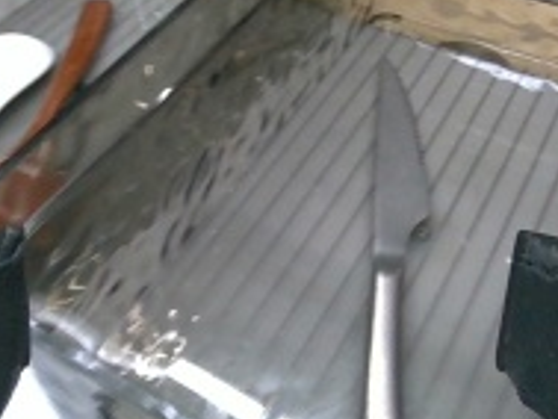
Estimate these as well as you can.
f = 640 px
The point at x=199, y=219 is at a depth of 9.7 in.
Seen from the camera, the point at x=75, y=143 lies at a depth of 7.5 in.
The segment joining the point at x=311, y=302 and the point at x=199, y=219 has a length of 2.1 in.
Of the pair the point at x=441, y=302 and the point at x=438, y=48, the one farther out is the point at x=438, y=48.
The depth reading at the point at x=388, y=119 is 11.3 in.
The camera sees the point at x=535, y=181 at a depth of 10.7 in.
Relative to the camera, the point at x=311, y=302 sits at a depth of 9.1 in.
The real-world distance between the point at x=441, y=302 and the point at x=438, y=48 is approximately 5.7 in.
